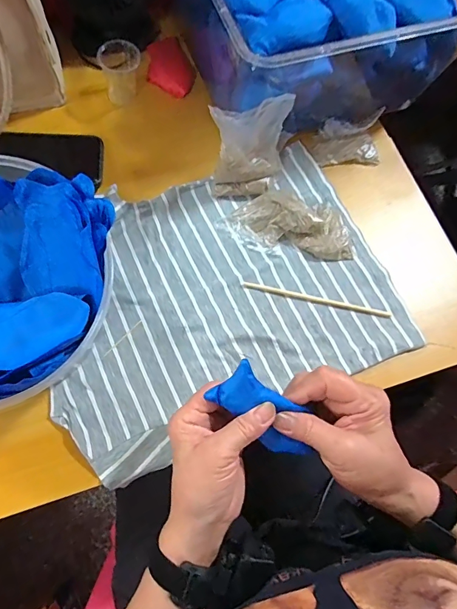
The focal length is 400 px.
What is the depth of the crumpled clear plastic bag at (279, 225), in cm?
45.3
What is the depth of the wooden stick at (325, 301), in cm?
44.1
